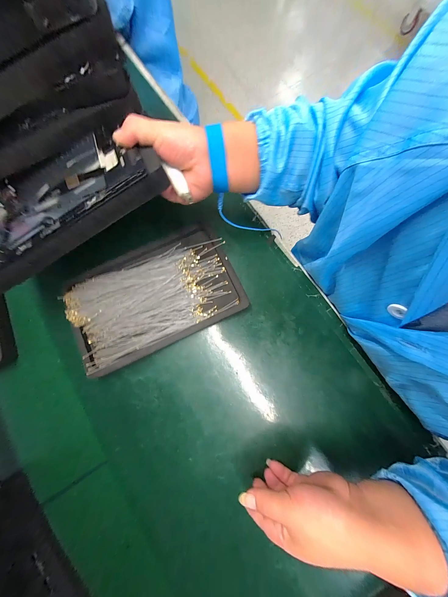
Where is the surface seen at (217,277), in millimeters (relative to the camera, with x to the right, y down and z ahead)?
(-11, -32, 297)

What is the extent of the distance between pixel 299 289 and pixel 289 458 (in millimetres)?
235

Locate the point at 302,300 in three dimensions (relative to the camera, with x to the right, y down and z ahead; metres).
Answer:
(0.122, 0.004, 0.300)

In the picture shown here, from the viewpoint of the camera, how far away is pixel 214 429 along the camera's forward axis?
270 mm

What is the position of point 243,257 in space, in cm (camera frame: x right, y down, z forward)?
(3.1, -6.7, 31.4)

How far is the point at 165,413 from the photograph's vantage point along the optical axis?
0.883 feet

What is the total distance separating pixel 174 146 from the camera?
19.9 cm

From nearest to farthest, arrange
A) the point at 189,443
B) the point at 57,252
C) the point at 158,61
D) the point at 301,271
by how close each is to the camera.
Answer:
the point at 57,252 < the point at 189,443 < the point at 301,271 < the point at 158,61

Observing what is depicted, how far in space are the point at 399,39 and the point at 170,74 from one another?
1.687 meters

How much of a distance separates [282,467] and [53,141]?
53.2 centimetres

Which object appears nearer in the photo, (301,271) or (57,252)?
(57,252)

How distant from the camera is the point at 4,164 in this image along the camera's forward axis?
0.830 feet

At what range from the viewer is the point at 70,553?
0.232 metres

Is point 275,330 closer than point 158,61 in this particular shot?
Yes

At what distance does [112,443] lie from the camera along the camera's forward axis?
0.262m

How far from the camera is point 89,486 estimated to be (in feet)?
0.846

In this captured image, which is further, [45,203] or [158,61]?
[158,61]

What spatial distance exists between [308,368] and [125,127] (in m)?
0.366

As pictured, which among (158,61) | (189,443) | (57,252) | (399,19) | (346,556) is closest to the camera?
(346,556)

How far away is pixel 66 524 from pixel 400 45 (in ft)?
8.051

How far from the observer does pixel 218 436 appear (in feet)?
0.880

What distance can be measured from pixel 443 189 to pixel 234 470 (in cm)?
35.5

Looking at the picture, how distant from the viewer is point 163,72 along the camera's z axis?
567 mm
